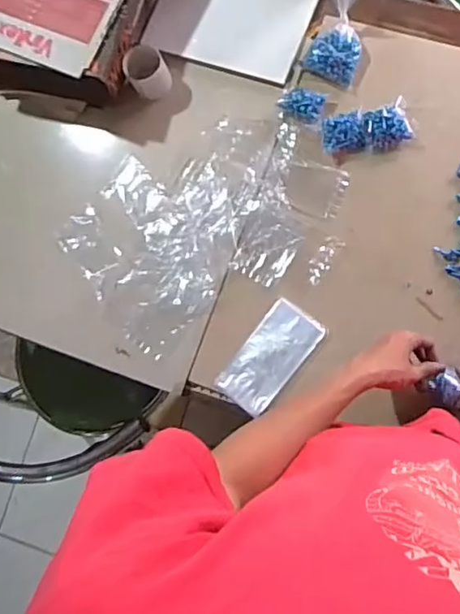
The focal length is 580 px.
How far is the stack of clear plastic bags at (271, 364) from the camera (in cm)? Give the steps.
Edges: (305, 313), (234, 403)
Actual size ≈ 16.3 cm
Apparent size = sqrt((305 - 234)^2 + (403 - 313)^2) = 115 px
Depth = focal length * actual size / apparent size = 580 * 16.3 / 115 = 82.2 cm
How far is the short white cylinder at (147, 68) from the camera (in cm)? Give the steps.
Edges: (133, 46), (160, 98)
Actual size ≈ 9.0 cm
Apparent size = sqrt((160 - 133)^2 + (98 - 46)^2) = 59 px
Depth = focal length * actual size / apparent size = 580 * 9.0 / 59 = 88.5 cm
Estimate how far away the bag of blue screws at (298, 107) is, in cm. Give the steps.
Edges: (278, 99), (322, 114)
Actual size ≈ 7.0 cm
Apparent size = sqrt((322 - 278)^2 + (114 - 99)^2) = 46 px
Depth = focal length * actual size / apparent size = 580 * 7.0 / 46 = 88.3 cm
